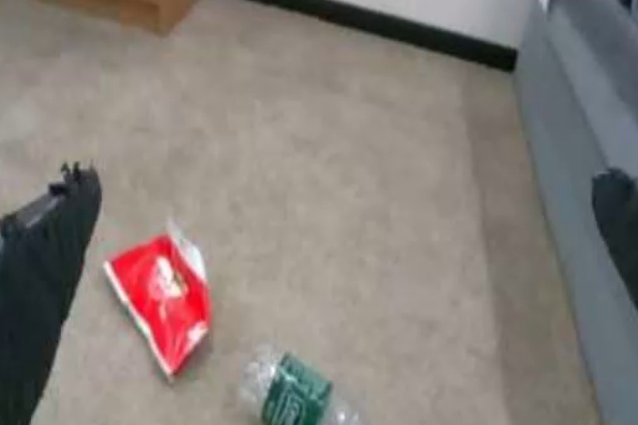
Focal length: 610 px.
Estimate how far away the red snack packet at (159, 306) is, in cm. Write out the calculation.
Real size ~ 8.9 cm
Edges: (134, 322), (205, 278)
Size in pixels = sqrt((205 - 134)**2 + (322 - 278)**2) = 84 px
Distance = focal length * real size / size in pixels = 610 * 8.9 / 84 = 64.6 cm
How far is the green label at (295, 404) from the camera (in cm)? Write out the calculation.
Real size ~ 5.5 cm
Edges: (268, 392), (321, 416)
Size in pixels = sqrt((321 - 268)**2 + (416 - 392)**2) = 58 px
Distance = focal length * real size / size in pixels = 610 * 5.5 / 58 = 57.8 cm
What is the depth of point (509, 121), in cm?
131.6
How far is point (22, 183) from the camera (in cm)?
85.8
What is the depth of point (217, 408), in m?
0.639
